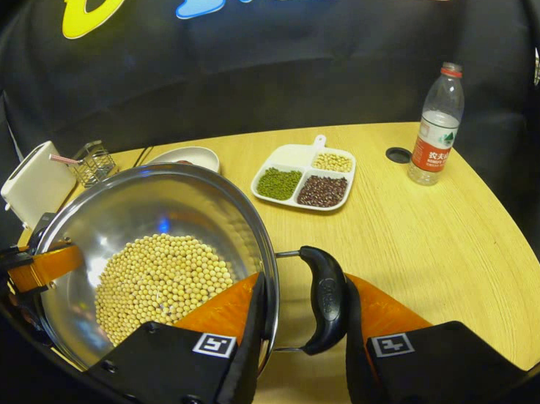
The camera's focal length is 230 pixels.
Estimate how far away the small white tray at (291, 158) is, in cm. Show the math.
Physical size ≈ 16.7 cm
Edge pixels: (264, 162), (353, 179)
Size in the image = √((353 − 264)² + (179 − 162)²) = 91 px
Distance = focal length × physical size ÷ size in the image = 230 × 16.7 ÷ 91 = 42.2 cm
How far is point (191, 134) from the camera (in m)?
0.59
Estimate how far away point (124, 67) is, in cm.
42.0
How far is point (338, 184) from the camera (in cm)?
38.1
